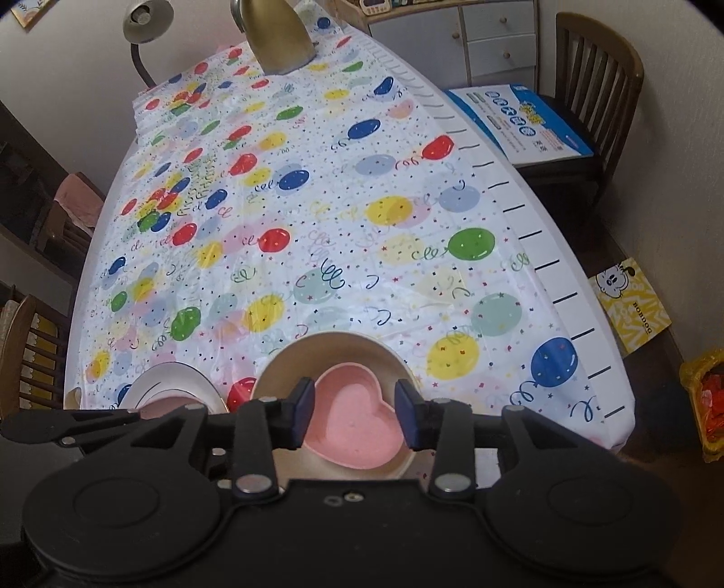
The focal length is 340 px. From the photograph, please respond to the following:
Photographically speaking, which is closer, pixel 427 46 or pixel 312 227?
pixel 312 227

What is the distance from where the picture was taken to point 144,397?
33.1cm

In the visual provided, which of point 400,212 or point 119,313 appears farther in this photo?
point 119,313

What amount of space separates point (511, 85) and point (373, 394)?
1127 millimetres

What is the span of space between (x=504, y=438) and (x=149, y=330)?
0.457 metres

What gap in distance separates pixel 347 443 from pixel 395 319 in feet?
0.422

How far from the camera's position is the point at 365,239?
0.359 m

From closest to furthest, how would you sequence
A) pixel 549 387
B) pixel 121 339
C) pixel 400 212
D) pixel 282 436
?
pixel 282 436, pixel 549 387, pixel 400 212, pixel 121 339

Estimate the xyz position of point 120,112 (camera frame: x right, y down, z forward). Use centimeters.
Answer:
(-87.9, -73.3, 87.2)

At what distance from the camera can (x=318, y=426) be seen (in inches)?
9.21

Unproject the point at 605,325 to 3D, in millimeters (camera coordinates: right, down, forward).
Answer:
(228, 16, 246)

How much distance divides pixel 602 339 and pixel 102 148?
1.576 m

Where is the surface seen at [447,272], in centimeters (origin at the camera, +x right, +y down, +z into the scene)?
(8.8, -3.5, 31.5)

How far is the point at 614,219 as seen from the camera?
859mm

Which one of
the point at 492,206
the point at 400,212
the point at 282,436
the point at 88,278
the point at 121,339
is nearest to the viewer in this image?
the point at 282,436

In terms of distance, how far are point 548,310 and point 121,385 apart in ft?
1.698

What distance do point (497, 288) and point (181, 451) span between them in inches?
11.38

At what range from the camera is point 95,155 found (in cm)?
96.0

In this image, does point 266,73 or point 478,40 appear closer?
point 266,73

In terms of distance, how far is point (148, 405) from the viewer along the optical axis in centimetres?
29.6

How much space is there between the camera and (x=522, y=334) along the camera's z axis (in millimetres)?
267

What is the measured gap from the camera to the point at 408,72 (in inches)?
19.64

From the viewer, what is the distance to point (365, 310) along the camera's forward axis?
32.2 cm
